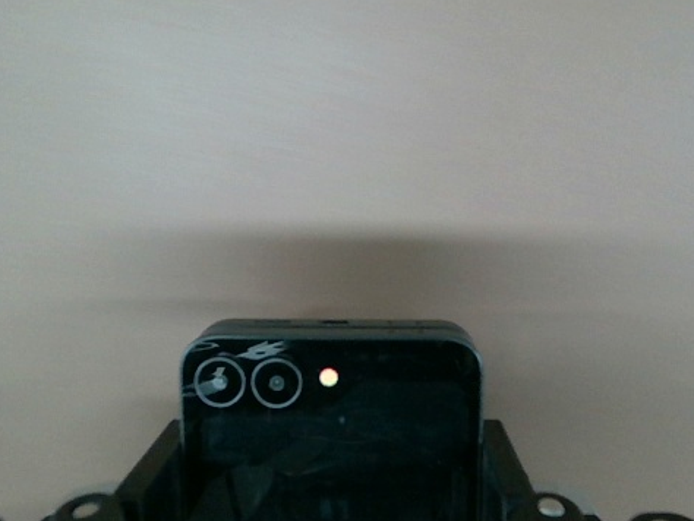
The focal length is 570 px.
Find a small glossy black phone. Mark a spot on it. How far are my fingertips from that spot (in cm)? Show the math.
Where the fingertips would meet: pixel (335, 441), depth ≈ 16.4 cm
Small glossy black phone: pixel (331, 432), depth ≈ 13.4 cm
Forward = object depth − fingertip depth = 13.4 − 16.4 = -3.0 cm
Right of the fingertips ≈ 0.1 cm
Down from the fingertips ≈ -1.4 cm
Straight-line distance = √(forward² + right² + down²) = √((-3.0)² + 0.1² + (-1.4)²) = 3.3 cm
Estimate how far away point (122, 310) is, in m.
0.201
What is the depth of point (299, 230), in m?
0.202
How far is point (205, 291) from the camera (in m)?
0.202
